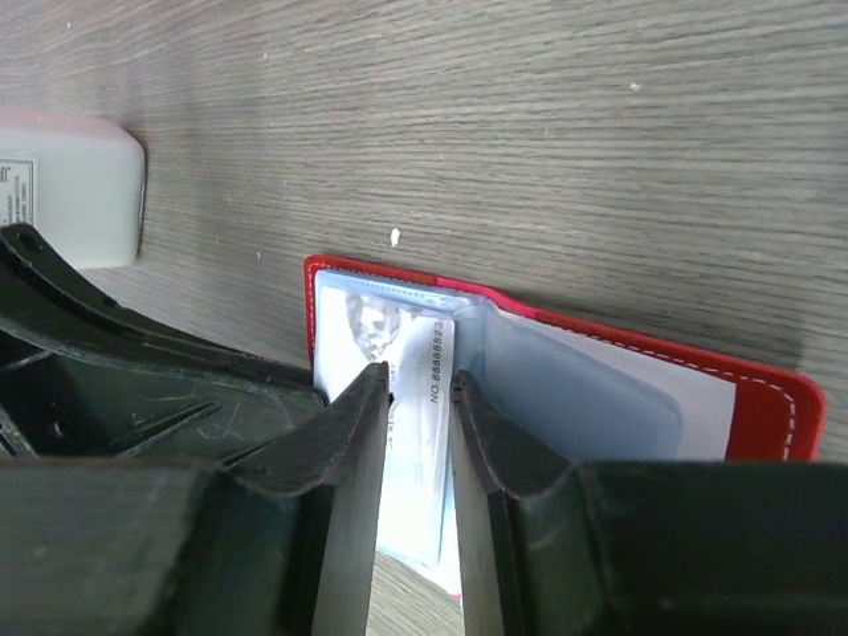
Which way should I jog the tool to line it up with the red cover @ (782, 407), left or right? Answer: For the red cover @ (782, 407), it's right.
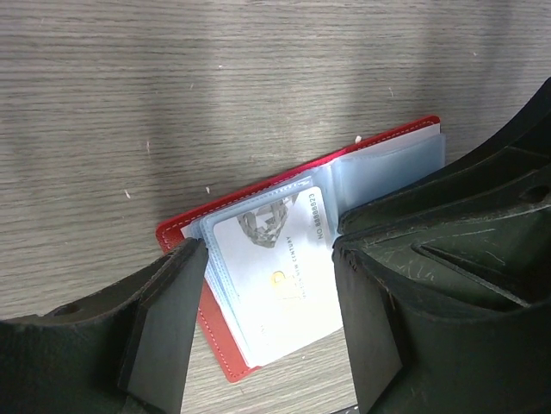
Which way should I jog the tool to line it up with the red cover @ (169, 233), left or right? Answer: For the red cover @ (169, 233), it's left.
